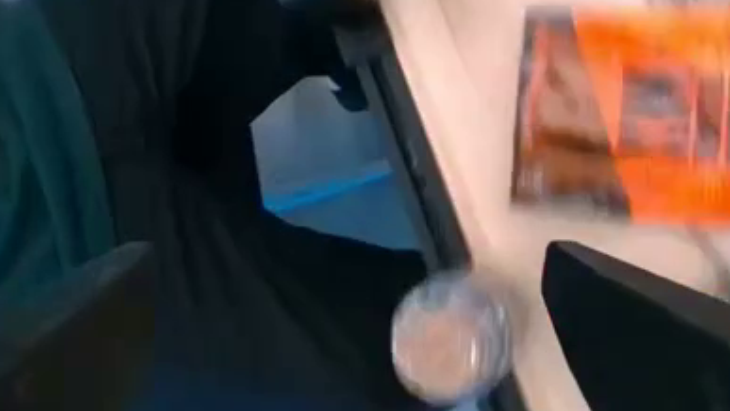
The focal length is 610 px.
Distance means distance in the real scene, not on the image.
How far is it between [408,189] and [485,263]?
0.148ft

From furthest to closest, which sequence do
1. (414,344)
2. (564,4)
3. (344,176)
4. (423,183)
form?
(344,176), (423,183), (564,4), (414,344)

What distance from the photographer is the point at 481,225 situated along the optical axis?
0.861 ft

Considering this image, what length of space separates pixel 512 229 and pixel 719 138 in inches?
3.11

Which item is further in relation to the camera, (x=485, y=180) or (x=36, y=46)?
(x=36, y=46)

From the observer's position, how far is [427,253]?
271 mm

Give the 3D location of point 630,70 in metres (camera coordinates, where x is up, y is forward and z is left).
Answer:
(0.048, 0.226, -0.094)

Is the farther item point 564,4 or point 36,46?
point 36,46

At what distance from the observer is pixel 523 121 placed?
23.5 centimetres

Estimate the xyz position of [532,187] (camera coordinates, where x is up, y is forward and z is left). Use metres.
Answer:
(0.007, 0.241, -0.063)

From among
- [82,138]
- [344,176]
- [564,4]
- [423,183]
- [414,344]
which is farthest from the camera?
[344,176]

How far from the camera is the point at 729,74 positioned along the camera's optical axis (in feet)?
0.714

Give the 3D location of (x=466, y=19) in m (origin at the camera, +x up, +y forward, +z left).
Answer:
(0.079, 0.261, -0.043)

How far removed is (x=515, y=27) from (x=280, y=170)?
92.6cm

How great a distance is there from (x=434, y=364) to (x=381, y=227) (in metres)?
0.868

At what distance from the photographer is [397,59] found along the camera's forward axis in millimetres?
273

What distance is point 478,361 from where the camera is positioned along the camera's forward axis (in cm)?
20.0

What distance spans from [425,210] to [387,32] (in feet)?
0.266

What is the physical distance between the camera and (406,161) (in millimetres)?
276

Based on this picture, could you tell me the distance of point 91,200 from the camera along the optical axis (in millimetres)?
360

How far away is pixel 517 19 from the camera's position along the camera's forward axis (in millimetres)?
253

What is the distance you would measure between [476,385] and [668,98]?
11.9cm

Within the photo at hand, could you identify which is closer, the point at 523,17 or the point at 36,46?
the point at 523,17
